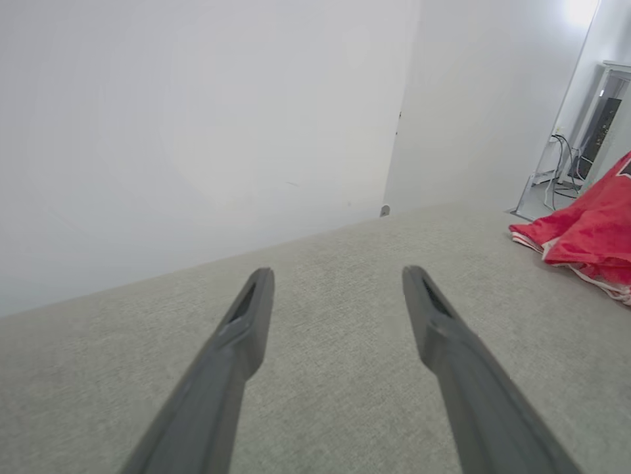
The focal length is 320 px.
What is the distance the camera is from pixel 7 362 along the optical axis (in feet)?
0.709

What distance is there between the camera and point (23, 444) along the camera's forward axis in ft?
0.558

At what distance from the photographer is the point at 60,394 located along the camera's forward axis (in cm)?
19.4

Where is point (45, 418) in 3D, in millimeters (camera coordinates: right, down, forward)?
(-148, 99, 182)

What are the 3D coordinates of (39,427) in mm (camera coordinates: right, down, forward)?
(-148, 102, 177)

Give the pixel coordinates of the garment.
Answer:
(618, 230)

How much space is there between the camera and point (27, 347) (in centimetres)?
22.7

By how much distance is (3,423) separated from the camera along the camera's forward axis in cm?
17.9

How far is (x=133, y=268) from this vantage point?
44.0 centimetres

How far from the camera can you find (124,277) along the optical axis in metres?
0.436

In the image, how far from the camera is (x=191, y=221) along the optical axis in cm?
46.5
